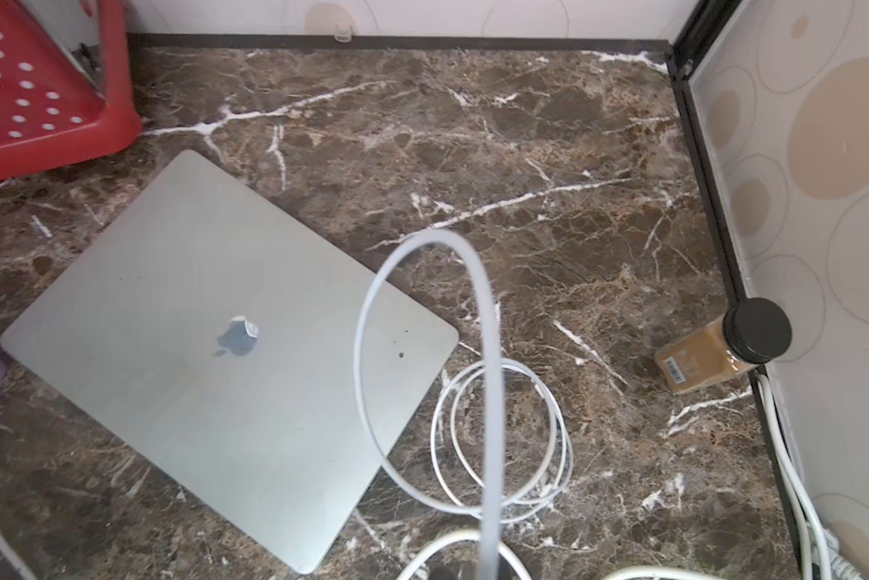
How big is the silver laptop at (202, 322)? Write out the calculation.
Physical span ≈ 29.4 cm
Opposite edges: (95, 241), (374, 453)
Span in the image = √((374 - 95)² + (453 - 241)²) = 350 px
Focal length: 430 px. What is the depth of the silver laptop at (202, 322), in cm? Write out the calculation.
Depth = focal length × physical span / span in the image = 430 × 29.4 / 350 = 36.1 cm
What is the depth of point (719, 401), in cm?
39.8
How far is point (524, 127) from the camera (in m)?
0.462
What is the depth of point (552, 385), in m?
0.387
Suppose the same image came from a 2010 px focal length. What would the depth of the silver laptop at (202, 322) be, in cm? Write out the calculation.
Depth = focal length × physical span / span in the image = 2010 × 29.4 / 350 = 168.8 cm
